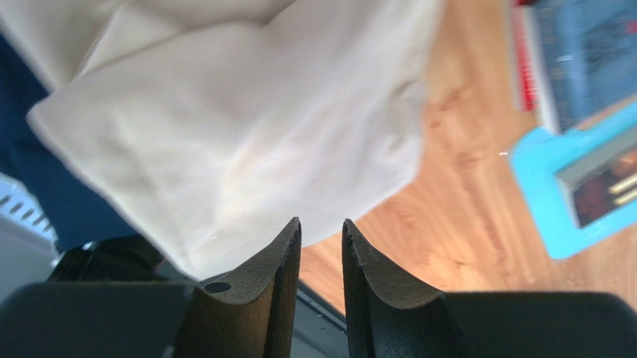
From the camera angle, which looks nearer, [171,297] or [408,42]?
[171,297]

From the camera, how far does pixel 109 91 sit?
24.7 cm

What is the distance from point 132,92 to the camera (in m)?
0.251

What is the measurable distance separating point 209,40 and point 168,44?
3.2cm

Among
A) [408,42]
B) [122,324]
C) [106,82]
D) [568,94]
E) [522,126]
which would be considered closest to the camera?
[122,324]

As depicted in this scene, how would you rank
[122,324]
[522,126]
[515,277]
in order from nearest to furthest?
[122,324]
[522,126]
[515,277]

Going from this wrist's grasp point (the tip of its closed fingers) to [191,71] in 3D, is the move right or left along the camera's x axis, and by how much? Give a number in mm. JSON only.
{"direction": "left", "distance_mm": 106}

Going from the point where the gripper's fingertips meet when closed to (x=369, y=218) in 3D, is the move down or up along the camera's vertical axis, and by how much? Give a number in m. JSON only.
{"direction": "down", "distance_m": 0.028}

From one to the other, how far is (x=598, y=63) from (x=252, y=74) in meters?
0.322

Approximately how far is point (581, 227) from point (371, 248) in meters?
0.519

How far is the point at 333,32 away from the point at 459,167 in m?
0.231

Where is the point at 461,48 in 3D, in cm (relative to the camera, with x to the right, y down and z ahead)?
(13.4, -12.9, 31.1)

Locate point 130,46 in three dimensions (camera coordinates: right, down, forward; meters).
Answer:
(-0.152, -0.107, 0.252)

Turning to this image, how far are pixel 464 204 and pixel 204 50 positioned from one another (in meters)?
0.360

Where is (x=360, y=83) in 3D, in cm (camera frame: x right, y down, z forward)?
(3.3, -8.9, 29.0)

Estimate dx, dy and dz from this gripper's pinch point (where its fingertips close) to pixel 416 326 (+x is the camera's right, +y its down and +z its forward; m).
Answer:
(0.013, 0.000, -0.107)

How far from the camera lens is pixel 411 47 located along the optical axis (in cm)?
29.7

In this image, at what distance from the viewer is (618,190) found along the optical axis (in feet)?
1.435

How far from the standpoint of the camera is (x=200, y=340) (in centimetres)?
3.6

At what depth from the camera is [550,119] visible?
332 millimetres

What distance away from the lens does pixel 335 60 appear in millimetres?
273

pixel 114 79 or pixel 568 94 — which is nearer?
pixel 114 79

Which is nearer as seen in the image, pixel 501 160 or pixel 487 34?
pixel 487 34

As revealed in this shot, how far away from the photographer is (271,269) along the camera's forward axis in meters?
0.086

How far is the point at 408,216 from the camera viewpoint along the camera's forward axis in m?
0.427

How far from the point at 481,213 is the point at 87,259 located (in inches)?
17.67

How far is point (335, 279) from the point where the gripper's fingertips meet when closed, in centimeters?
35.1
